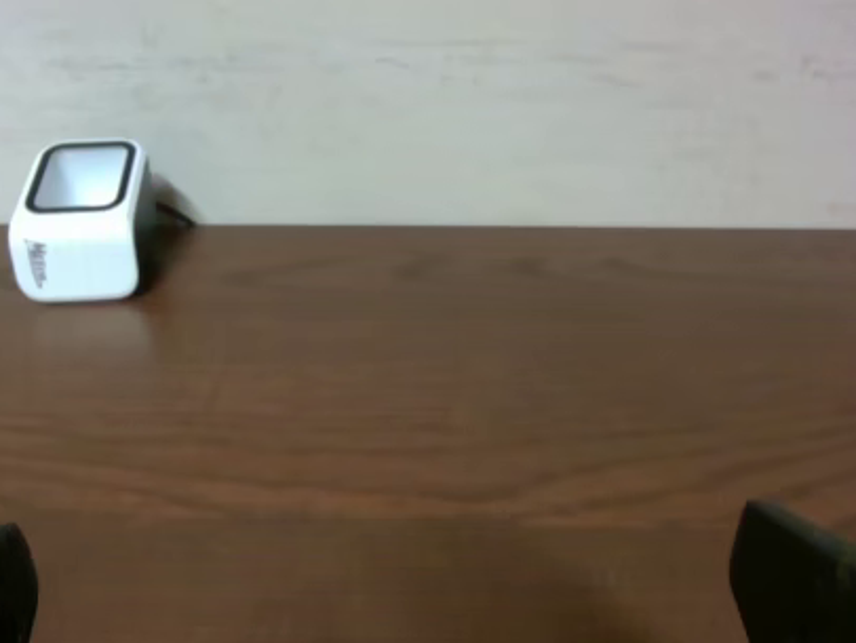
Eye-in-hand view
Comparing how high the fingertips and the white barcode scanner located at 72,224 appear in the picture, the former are lower.
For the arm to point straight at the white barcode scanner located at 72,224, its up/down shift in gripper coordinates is 5.7cm down.
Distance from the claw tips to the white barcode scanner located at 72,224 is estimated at 43.4cm.
